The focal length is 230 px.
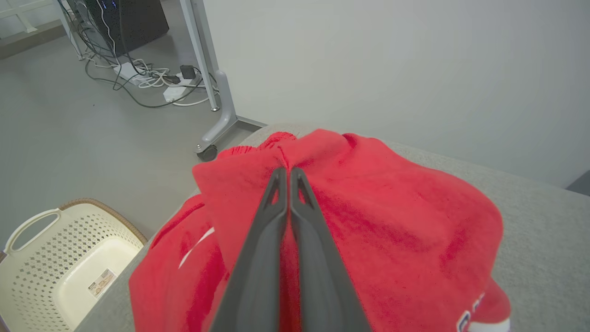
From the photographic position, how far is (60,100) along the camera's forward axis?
3.533 feet

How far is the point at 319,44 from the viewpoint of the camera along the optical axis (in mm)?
511

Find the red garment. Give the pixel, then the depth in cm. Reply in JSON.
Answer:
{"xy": [392, 222], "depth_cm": 12.2}

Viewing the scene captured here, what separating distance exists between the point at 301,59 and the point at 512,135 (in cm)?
48.7

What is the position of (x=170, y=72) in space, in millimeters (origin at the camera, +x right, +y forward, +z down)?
(-649, 1155, -461)

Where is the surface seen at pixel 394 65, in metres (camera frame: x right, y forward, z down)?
(0.207, 0.471, -0.200)

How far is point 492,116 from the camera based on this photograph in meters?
0.448

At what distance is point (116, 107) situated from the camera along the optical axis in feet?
3.302

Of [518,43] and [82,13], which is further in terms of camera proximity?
[82,13]

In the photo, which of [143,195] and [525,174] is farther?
[143,195]

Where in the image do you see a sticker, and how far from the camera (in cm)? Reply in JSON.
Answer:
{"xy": [102, 282], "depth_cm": 50.4}

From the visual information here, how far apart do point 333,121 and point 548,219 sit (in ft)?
1.582

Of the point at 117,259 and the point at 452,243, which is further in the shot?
the point at 117,259

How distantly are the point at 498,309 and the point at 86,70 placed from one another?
189.4cm

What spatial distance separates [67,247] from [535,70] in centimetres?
102.2

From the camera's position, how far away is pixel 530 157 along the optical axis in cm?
46.2

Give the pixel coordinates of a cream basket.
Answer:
(27, 277)

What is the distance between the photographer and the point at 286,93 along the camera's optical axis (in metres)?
0.647

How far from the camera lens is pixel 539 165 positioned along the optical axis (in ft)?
1.527

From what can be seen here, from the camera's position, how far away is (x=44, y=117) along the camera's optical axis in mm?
984
